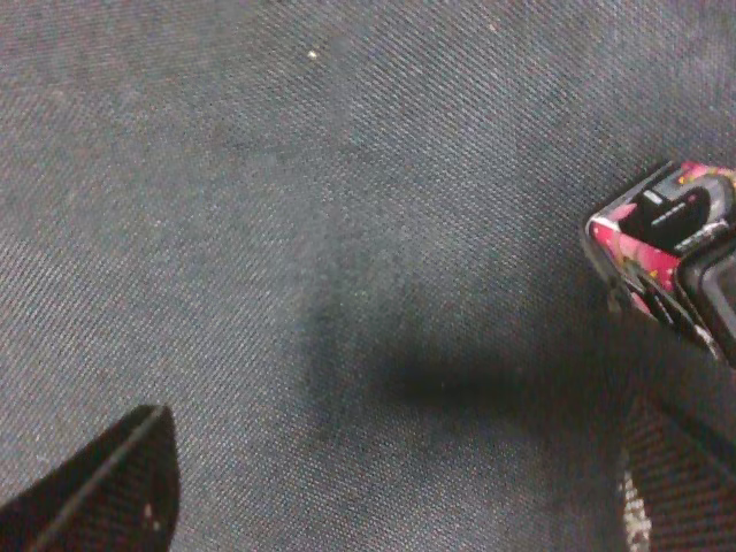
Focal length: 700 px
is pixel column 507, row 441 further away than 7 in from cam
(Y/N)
Y
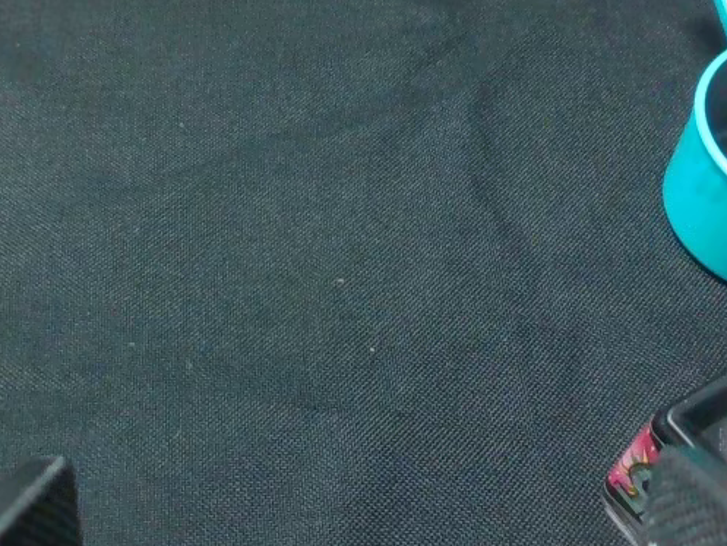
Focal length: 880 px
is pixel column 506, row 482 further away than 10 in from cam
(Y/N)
Y
